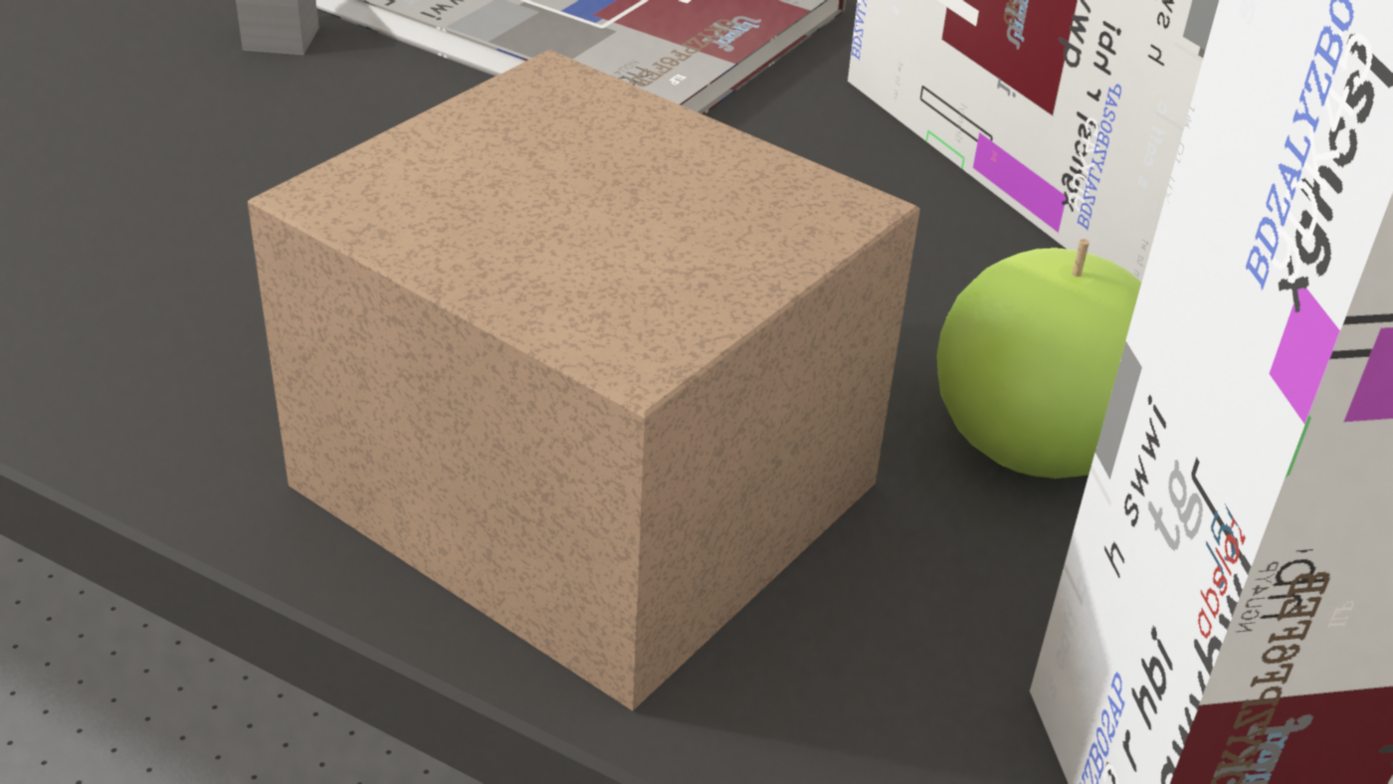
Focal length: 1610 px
How much farther the surface at column 305, row 41 is than the box seen at column 583, row 357 from the camera: 28.4 cm.
Given the surface at column 268, row 308 and the surface at column 1189, row 640, the farther one from the lens is the surface at column 268, row 308.
The actual distance between the box seen at column 583, row 357 and the surface at column 305, row 41 is close to 33.5 cm.
The camera is separated from the surface at column 279, row 125 by 56.8 cm.
The distance separating the surface at column 279, row 125 and the surface at column 268, row 308 is roughly 20.3 cm.
Taking depth into account, the surface at column 743, row 704 and the surface at column 1342, row 598 are 14.3 cm apart.
